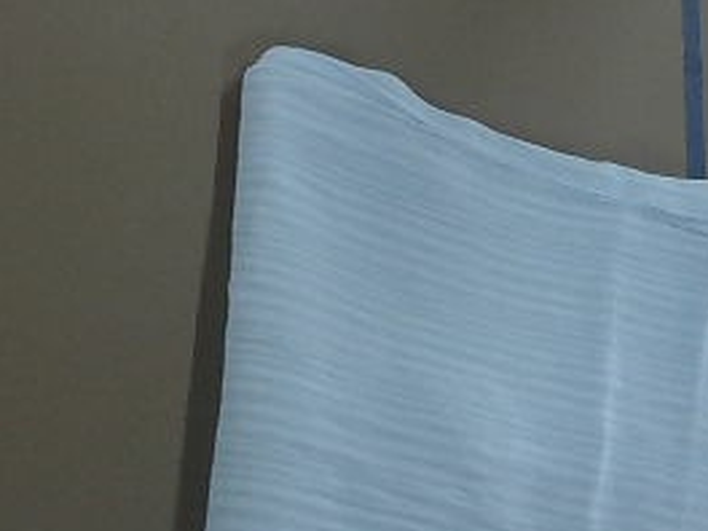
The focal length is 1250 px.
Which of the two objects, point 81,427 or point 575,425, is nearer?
point 81,427

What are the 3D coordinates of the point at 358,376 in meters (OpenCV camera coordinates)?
(0.001, 0.037, 0.422)

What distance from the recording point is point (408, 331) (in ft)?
1.43

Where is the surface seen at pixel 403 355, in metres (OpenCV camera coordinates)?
(0.017, 0.030, 0.433)

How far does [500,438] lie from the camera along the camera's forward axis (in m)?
0.45

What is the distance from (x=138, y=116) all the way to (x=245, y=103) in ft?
0.13

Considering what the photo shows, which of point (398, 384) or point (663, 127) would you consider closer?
point (398, 384)

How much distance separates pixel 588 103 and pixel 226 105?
0.16 meters

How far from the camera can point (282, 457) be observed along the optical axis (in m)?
0.40

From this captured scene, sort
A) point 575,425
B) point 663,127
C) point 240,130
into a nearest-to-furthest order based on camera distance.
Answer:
point 240,130
point 575,425
point 663,127

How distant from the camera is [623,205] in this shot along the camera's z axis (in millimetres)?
497

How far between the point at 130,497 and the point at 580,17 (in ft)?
0.88

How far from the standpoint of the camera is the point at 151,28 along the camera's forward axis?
409mm

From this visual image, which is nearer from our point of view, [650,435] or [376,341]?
[376,341]

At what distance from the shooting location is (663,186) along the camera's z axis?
510 millimetres

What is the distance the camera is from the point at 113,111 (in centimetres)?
39.7

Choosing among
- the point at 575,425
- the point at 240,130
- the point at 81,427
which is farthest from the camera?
the point at 575,425

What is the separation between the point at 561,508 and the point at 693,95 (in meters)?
0.19

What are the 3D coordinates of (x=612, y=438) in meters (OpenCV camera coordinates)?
(0.094, 0.062, 0.471)

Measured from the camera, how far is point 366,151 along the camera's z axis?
441 millimetres

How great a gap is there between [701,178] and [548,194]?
0.08 metres

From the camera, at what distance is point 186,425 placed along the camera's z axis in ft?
1.28

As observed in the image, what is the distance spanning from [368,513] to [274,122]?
13.3cm
